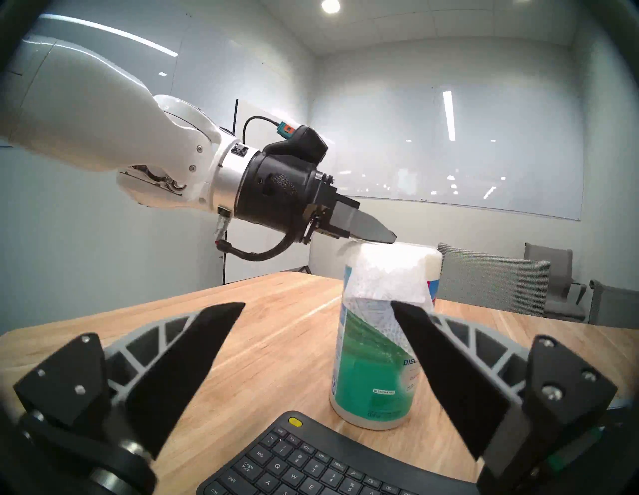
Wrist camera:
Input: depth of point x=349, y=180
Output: 2.82 m
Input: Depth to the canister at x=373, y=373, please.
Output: 0.24 m
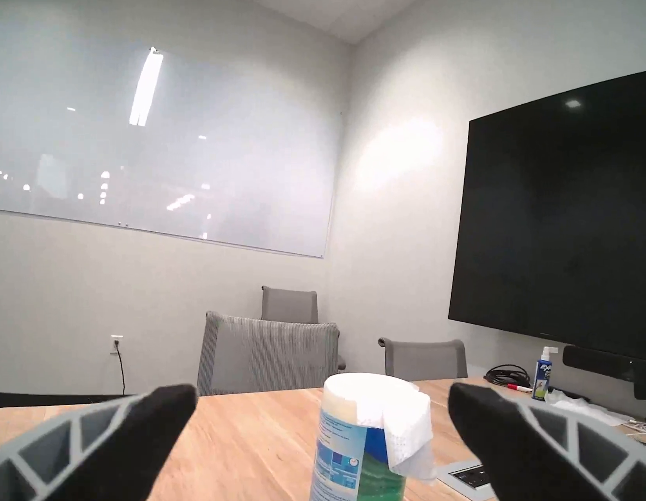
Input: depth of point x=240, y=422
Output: 0.76 m
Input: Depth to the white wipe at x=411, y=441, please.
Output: 0.35 m
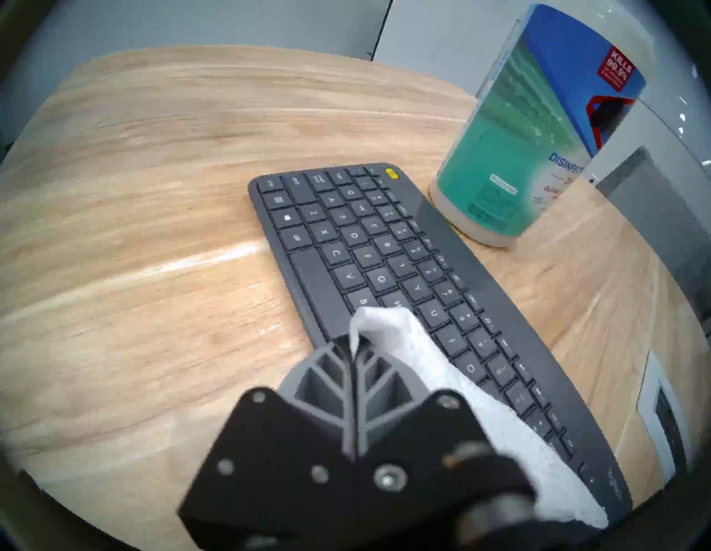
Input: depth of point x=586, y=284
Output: 0.27 m
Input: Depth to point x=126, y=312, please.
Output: 0.12 m
